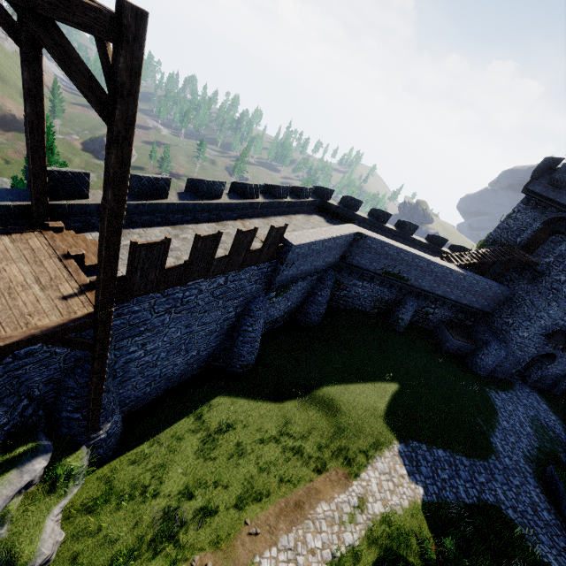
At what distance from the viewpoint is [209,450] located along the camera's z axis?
42.5 ft

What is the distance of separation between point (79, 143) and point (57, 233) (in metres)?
88.9

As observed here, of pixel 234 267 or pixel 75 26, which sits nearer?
pixel 75 26

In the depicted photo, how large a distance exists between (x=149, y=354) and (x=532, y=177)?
33938mm

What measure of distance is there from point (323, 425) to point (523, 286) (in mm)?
22064

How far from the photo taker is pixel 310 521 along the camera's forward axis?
11.1 metres

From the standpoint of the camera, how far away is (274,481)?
1249 cm

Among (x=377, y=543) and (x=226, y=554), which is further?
(x=377, y=543)

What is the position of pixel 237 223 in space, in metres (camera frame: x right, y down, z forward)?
(-2.49, -3.27, 15.50)

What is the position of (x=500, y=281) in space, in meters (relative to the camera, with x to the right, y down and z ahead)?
(20.40, -0.12, 26.59)

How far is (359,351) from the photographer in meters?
21.6

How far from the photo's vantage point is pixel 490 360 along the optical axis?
24.8 metres

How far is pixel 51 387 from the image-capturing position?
8922 millimetres

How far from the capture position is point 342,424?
15.9m

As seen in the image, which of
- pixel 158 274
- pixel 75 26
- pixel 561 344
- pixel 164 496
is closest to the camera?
pixel 75 26

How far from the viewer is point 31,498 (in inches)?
331

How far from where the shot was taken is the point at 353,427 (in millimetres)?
15797

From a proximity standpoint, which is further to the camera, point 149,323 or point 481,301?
point 481,301

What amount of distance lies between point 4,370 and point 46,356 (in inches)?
34.2

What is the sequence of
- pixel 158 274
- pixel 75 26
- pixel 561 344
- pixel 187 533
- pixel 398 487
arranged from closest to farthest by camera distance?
1. pixel 75 26
2. pixel 158 274
3. pixel 187 533
4. pixel 398 487
5. pixel 561 344

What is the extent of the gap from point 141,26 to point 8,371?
8.61 meters

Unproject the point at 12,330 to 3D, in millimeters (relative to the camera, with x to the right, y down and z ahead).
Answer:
(-5594, 980, 5859)

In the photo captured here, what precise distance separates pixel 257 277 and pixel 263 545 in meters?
10.5
